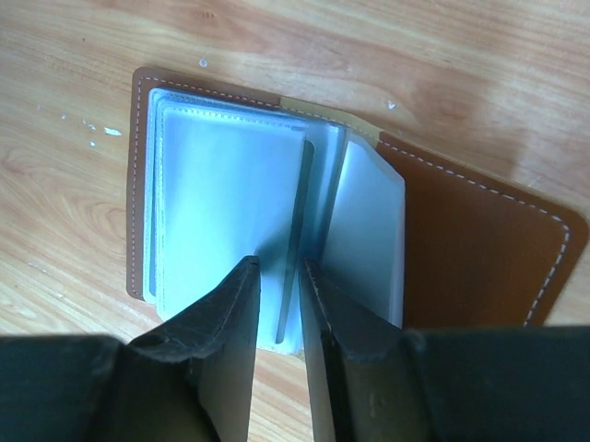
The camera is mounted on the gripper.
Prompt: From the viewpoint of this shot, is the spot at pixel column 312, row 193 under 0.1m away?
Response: Nope.

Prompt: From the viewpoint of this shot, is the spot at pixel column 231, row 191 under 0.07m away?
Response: Nope.

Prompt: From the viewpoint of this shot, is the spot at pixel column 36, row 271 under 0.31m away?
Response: Yep.

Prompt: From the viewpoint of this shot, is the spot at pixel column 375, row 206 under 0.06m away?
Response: Nope.

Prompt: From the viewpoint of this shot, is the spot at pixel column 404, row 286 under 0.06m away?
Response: Nope.

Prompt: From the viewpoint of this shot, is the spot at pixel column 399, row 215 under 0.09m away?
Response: Nope.

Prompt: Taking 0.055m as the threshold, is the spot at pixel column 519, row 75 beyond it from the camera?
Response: Yep.

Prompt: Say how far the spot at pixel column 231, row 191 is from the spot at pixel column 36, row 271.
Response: 0.146m.

